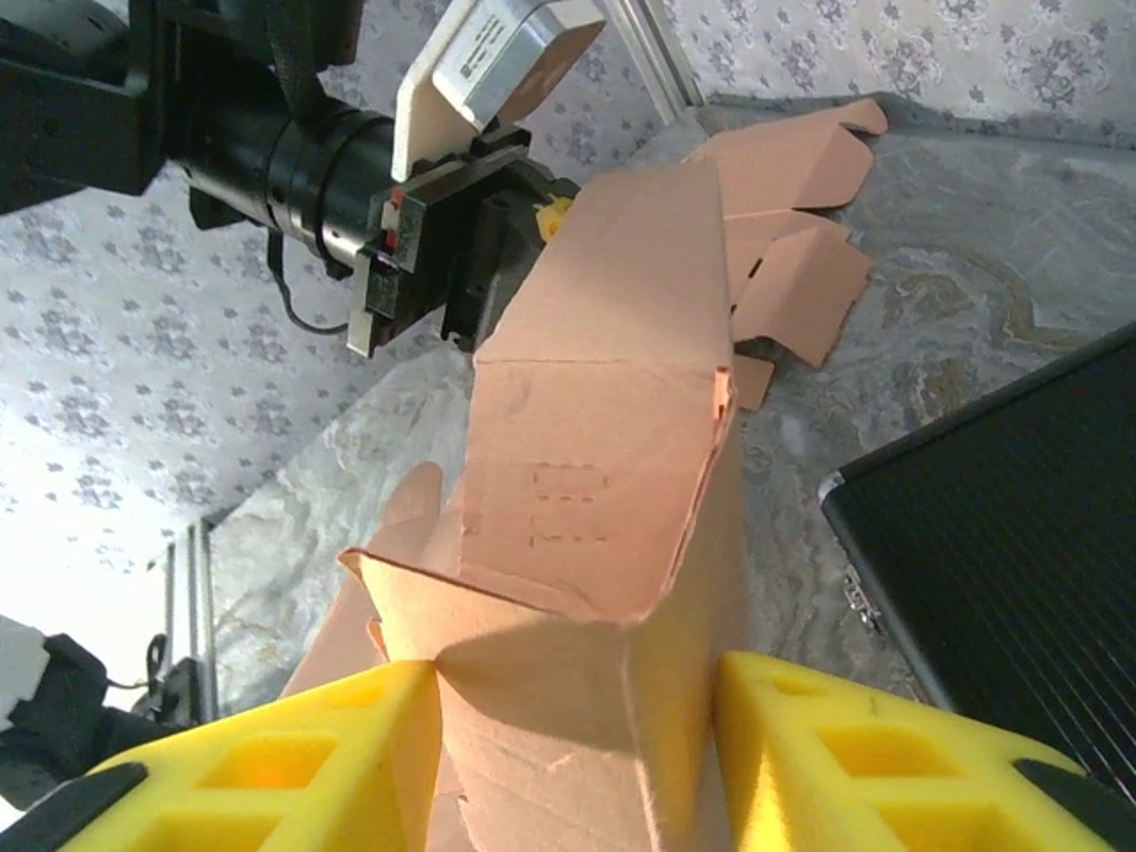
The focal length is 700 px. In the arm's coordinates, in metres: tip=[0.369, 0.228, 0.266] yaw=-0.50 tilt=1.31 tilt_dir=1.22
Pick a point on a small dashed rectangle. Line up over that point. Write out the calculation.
Small dashed rectangle: pixel (565, 506)
Where the gripper would land: (578, 689)
Offset right in the image ≈ 0.008 m
Offset up in the image ≈ 0.014 m
Image right, in the arm's axes = (cos(yaw), sin(yaw)) = (cos(-0.50), sin(-0.50)) = (0.878, -0.479)
Image up, in the arm's axes = (-sin(yaw), cos(yaw)) = (0.479, 0.878)
Move = offset right × image right + offset up × image up = 0.008 × (0.878, -0.479) + 0.014 × (0.479, 0.878) = (0.014, 0.008) m
Goal = tip + move = (0.369, 0.228) + (0.014, 0.008) = (0.383, 0.236) m
Distance to move = √(0.014² + 0.008²) = 0.016 m
Already lined up (within 0.02 m)? 0.016 < 0.02, so yes
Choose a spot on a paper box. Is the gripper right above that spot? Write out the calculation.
Paper box: pixel (604, 446)
Where the gripper would land: (578, 689)
Offset right in the image ≈ 0.015 m
Offset up in the image ≈ 0.022 m
Image right, in the arm's axes = (cos(yaw), sin(yaw)) = (cos(-0.50), sin(-0.50)) = (0.878, -0.479)
Image up, in the arm's axes = (-sin(yaw), cos(yaw)) = (0.479, 0.878)
Move = offset right × image right + offset up × image up = 0.015 × (0.878, -0.479) + 0.022 × (0.479, 0.878) = (0.024, 0.012) m
Goal = tip + move = (0.369, 0.228) + (0.024, 0.012) = (0.393, 0.240) m
Distance to move = √(0.024² + 0.012²) = 0.027 m
Lined up (within 0.02 m)? 0.027 ≥ 0.02, so no
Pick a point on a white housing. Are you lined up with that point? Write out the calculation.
White housing: pixel (494, 54)
Where the gripper would land: (578, 689)
Offset right in the image ≈ -0.001 m
Offset up in the image ≈ 0.174 m
Image right, in the arm's axes = (cos(yaw), sin(yaw)) = (cos(-0.50), sin(-0.50)) = (0.878, -0.479)
Image up, in the arm's axes = (-sin(yaw), cos(yaw)) = (0.479, 0.878)
Move = offset right × image right + offset up × image up = -0.001 × (0.878, -0.479) + 0.174 × (0.479, 0.878) = (0.082, 0.153) m
Goal = tip + move = (0.369, 0.228) + (0.082, 0.153) = (0.451, 0.381) m
Distance to move = √(0.082² + 0.153²) = 0.174 m
Lined up (within 0.02 m)? 0.174 ≥ 0.02, so no
